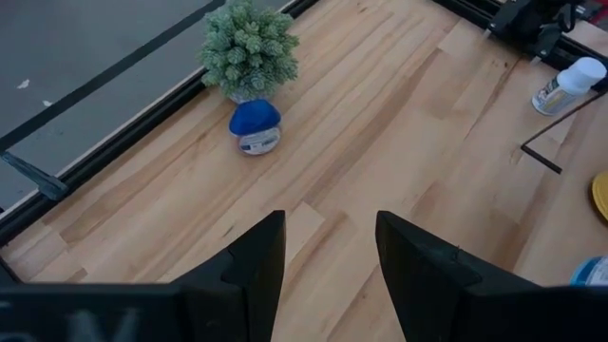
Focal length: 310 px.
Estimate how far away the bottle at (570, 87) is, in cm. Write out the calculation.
Actual size ≈ 4.8 cm
Endpoints: (560, 73), (577, 97)
Apparent size = sqrt((577 - 560)^2 + (97 - 73)^2) = 29 px
Depth = focal length * actual size / apparent size = 310 * 4.8 / 29 = 51.3 cm
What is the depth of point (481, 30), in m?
0.633
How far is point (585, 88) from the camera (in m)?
0.488
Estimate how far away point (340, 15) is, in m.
0.620
